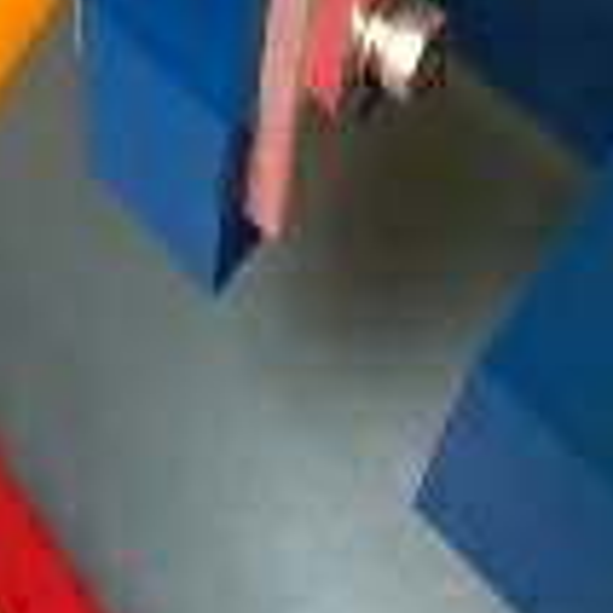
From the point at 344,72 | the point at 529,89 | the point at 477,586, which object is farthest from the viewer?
the point at 477,586

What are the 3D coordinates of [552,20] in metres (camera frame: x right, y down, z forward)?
(0.046, -0.041, 0.182)

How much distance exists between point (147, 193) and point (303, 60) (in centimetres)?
4.7

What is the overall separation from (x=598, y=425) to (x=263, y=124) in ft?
0.183

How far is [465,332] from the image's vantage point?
235mm

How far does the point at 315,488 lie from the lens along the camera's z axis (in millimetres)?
238

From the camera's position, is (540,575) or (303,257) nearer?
(540,575)

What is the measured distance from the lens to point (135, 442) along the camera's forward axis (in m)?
0.251

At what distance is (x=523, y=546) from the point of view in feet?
0.457

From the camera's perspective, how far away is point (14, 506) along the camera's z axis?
0.246 metres

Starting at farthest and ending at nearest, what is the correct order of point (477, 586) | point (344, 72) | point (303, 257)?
point (303, 257), point (477, 586), point (344, 72)

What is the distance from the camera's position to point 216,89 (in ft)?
0.465

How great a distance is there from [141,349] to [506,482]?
0.142 meters

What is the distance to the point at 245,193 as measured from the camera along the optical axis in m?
0.149

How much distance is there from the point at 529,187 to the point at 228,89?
0.381 ft

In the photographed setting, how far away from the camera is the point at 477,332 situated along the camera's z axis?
0.769ft

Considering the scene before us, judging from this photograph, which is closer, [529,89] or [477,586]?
[529,89]

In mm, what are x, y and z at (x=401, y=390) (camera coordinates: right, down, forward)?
(23, 16, 237)

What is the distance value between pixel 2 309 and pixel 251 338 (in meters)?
0.080

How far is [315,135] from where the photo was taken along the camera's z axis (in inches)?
5.50

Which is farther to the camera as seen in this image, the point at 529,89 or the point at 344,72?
the point at 529,89

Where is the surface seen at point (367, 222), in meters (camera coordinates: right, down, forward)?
(0.015, -0.017, 0.245)
